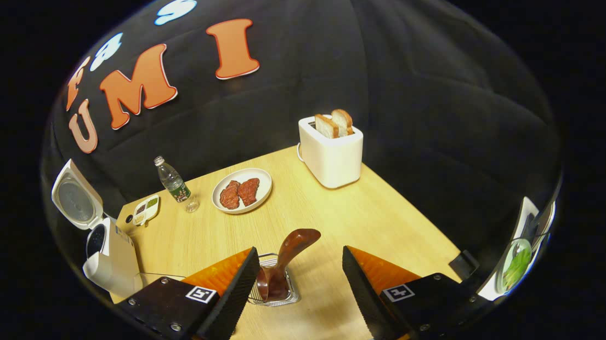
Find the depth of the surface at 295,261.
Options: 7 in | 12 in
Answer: 12 in
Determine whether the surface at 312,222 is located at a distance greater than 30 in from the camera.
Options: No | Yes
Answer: No
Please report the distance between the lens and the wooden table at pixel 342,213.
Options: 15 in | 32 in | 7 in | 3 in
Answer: 15 in
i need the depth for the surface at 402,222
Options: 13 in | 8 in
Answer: 13 in
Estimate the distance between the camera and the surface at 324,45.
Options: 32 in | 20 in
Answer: 20 in
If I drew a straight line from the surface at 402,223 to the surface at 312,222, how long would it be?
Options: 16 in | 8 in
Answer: 8 in
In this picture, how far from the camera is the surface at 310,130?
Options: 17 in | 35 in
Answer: 17 in
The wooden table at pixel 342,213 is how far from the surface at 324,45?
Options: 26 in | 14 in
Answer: 26 in
